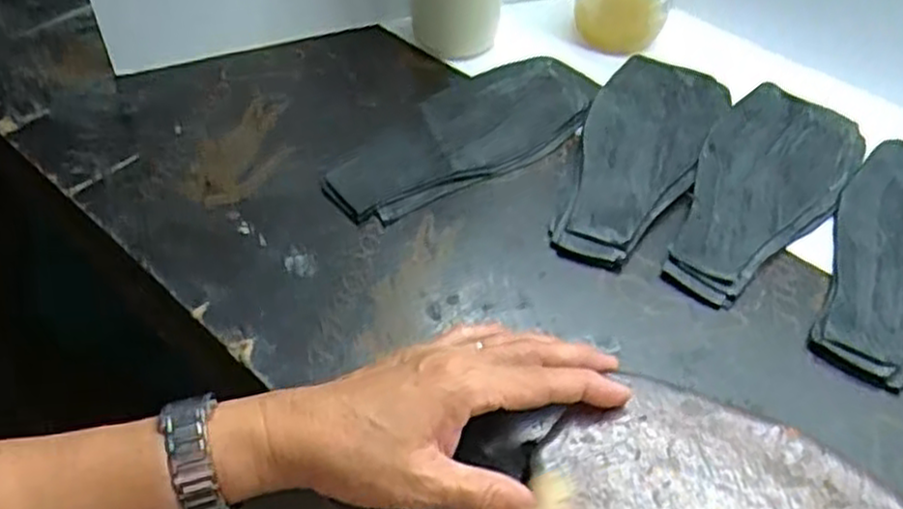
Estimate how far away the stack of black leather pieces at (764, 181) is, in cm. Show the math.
Endpoints: (811, 103), (698, 296)
Actual span: about 13.9 cm
Span in pixels = sqrt((811 - 698)^2 + (296 - 103)^2) = 224 px
Focal length: about 770 px
Depth = focal length * actual span / span in pixels = 770 * 13.9 / 224 = 47.8 cm
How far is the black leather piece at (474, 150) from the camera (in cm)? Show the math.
Endpoints: (326, 194), (590, 80)
Actual span: about 18.7 cm
Span in pixels = sqrt((590 - 326)^2 + (194 - 80)^2) = 288 px
Depth = focal length * actual span / span in pixels = 770 * 18.7 / 288 = 50.0 cm
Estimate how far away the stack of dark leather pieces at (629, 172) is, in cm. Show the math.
Endpoints: (678, 67), (587, 257)
Actual span: about 13.6 cm
Span in pixels = sqrt((678 - 587)^2 + (257 - 67)^2) = 211 px
Depth = focal length * actual span / span in pixels = 770 * 13.6 / 211 = 49.6 cm
